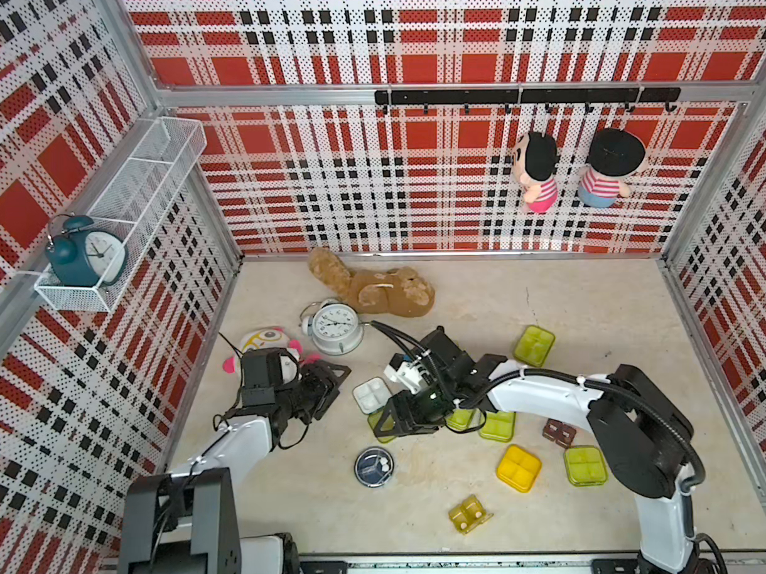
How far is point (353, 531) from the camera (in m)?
0.817
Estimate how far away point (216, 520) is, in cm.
43.6
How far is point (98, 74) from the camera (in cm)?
78.5
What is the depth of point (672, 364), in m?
1.039
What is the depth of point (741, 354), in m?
1.003
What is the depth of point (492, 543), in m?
0.796
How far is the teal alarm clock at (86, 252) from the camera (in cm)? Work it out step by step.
Physical size ≈ 10.2 cm
Endpoints: (86, 216), (86, 287)
Size in pixels = 287 − 216 = 71 px
Focal length ≈ 460 px
Distance from the camera = focal length × physical size ÷ size in pixels = 460 × 10.2 ÷ 71 = 66.1 cm
